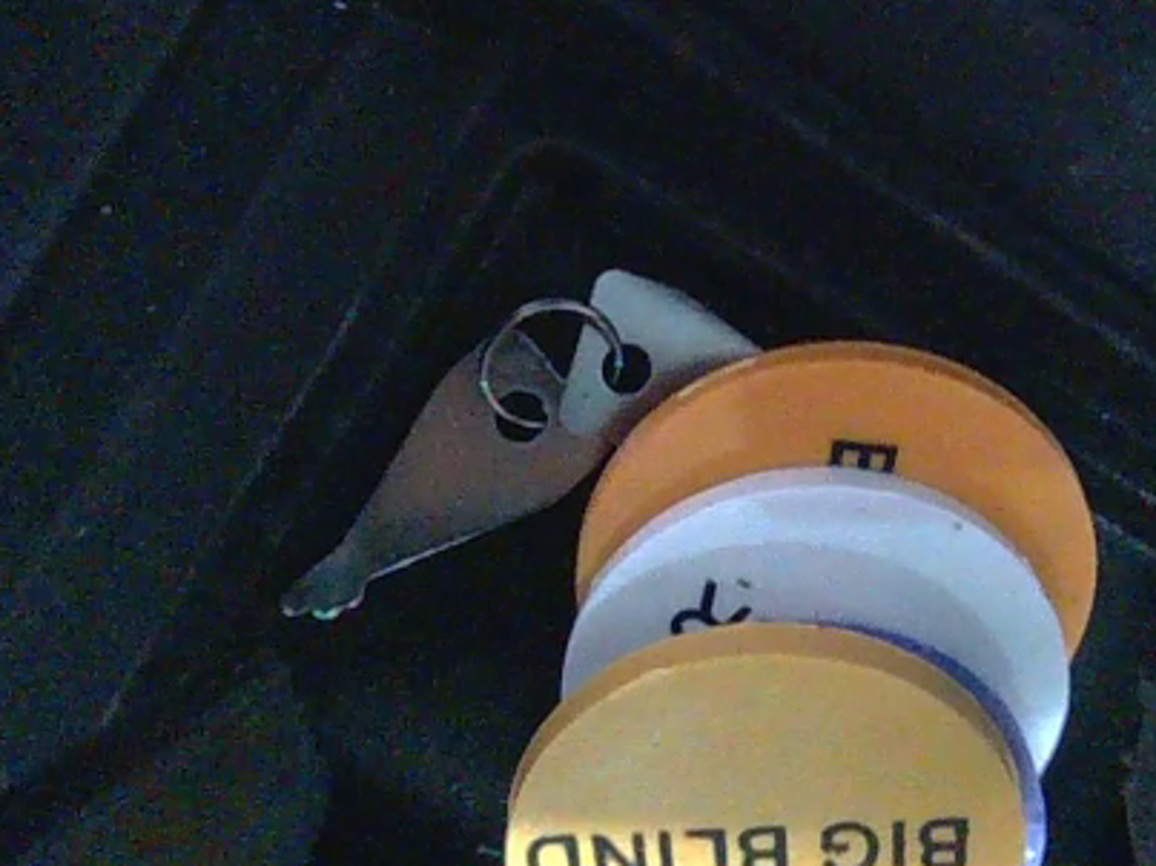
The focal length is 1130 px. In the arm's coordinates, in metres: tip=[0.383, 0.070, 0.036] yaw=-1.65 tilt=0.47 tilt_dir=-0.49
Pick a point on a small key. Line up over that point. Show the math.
Small key: at (460, 483)
Going straight down, the gripper lands at: (719, 709)
Offset right in the image ~ -0.022 m
Offset up in the image ~ 0.016 m
Image right, in the arm's axes = (cos(yaw), sin(yaw)) = (cos(-1.65), sin(-1.65)) = (-0.079, -0.997)
Image up, in the arm's axes = (-sin(yaw), cos(yaw)) = (0.997, -0.079)
Move = offset right * image right + offset up * image up = -0.022 * (-0.079, -0.997) + 0.016 * (0.997, -0.079) = (0.018, 0.021) m
Target = tip + move = (0.383, 0.070) + (0.018, 0.021) = (0.401, 0.091) m
Distance to move = sqrt(0.018**2 + 0.021**2) = 0.028 m
Lined up to begin with (within 0.02 m)? 0.028 >= 0.02, so no
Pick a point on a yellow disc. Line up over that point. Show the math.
Yellow disc: at (773, 807)
Going straight down, the gripper lands at: (719, 709)
Offset right in the image ~ 0.005 m
Offset up in the image ~ -0.009 m
Image right, in the arm's axes = (cos(yaw), sin(yaw)) = (cos(-1.65), sin(-1.65)) = (-0.079, -0.997)
Image up, in the arm's axes = (-sin(yaw), cos(yaw)) = (0.997, -0.079)
Move = offset right * image right + offset up * image up = 0.005 * (-0.079, -0.997) + (-0.009) * (0.997, -0.079) = (-0.009, -0.004) m
Target = tip + move = (0.383, 0.070) + (-0.009, -0.004) = (0.374, 0.066) m
Distance to move = sqrt((-0.009)**2 + (-0.004)**2) = 0.010 m
Lined up to begin with (within 0.02 m)? 0.010 < 0.02, so yes
